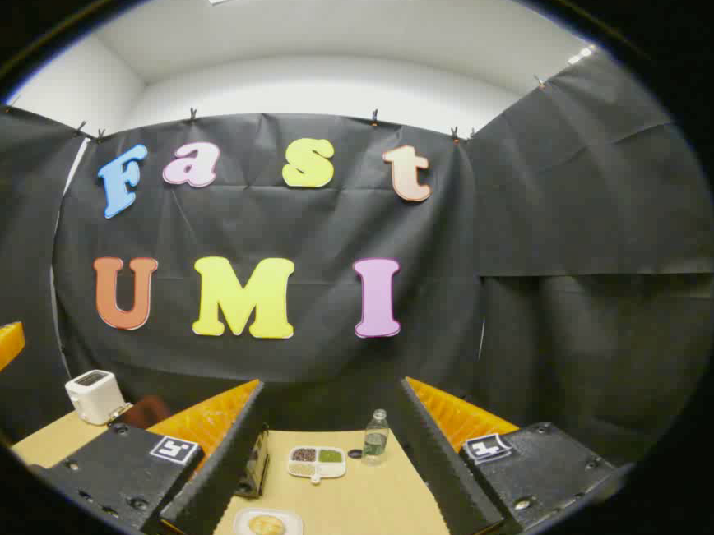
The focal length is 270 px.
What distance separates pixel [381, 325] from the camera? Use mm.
around 904 mm

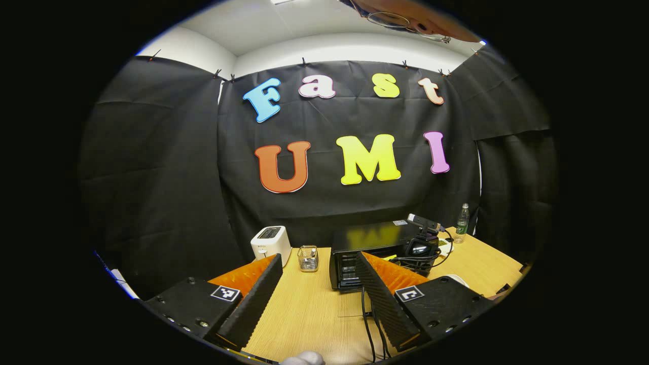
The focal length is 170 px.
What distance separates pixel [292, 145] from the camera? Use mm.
around 798 mm

